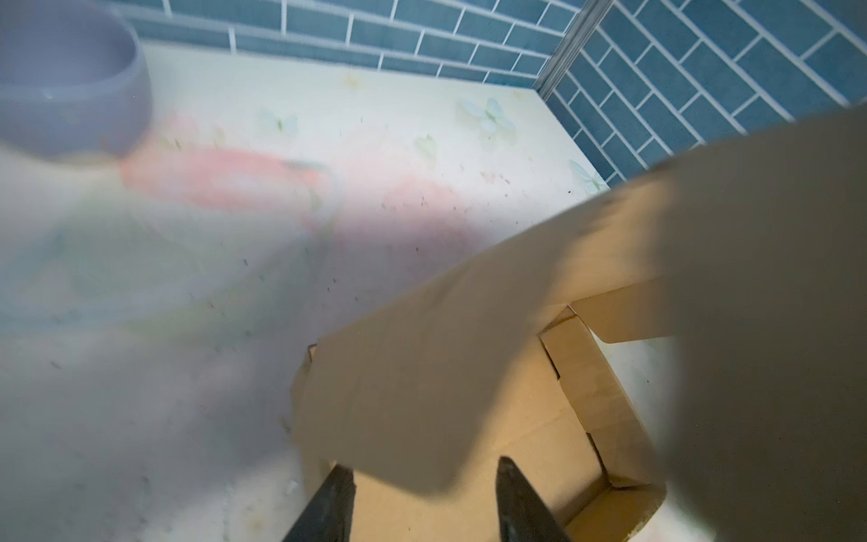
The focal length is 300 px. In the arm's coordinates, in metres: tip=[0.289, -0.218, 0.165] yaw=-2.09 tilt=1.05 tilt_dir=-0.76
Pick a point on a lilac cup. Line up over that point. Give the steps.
Lilac cup: at (76, 106)
Going straight down, the gripper lands at: (334, 484)
Error right in the picture: about -0.201 m
Error up in the picture: about 0.199 m
Picture right, in the arm's axes = (cos(yaw), sin(yaw)) = (cos(-2.09), sin(-2.09)) = (-0.496, -0.868)
Picture up, in the arm's axes = (-sin(yaw), cos(yaw)) = (0.868, -0.496)
Move = error right * picture right + error up * picture up = -0.201 * (-0.496, -0.868) + 0.199 * (0.868, -0.496) = (0.272, 0.076) m
Target = tip + move = (0.289, -0.218) + (0.272, 0.076) = (0.561, -0.142) m
Distance to move = sqrt(0.272^2 + 0.076^2) = 0.282 m
Lined up before moving (within 0.02 m)? 0.282 >= 0.02, so no
